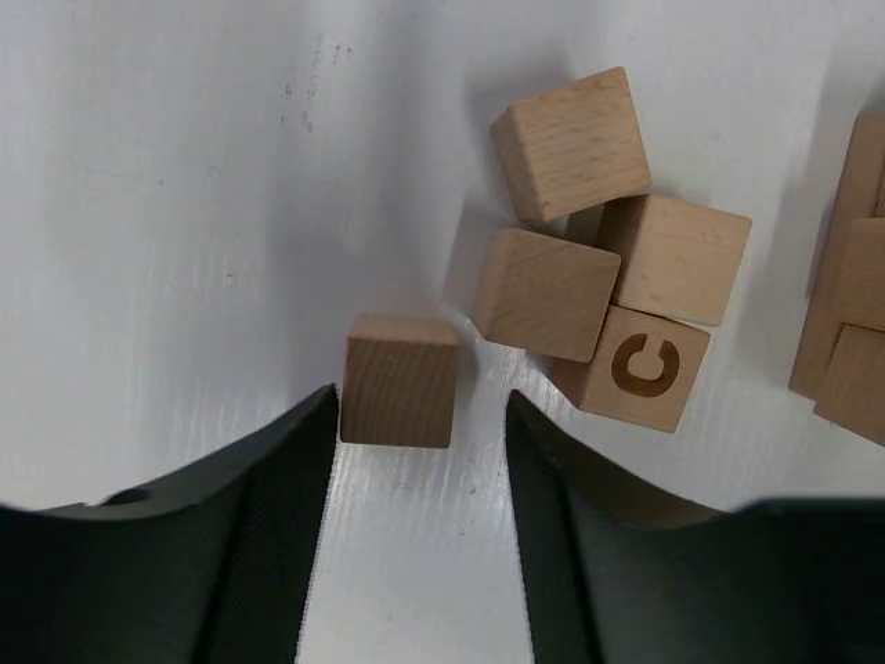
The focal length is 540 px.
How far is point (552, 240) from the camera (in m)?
0.137
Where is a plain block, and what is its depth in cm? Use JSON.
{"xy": [852, 388], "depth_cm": 15.6}
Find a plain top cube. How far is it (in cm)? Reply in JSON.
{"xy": [681, 248], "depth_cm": 13.9}
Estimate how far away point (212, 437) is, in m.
0.171
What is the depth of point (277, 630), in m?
0.094
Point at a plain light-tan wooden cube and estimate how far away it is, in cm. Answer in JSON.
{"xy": [545, 289], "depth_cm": 13.9}
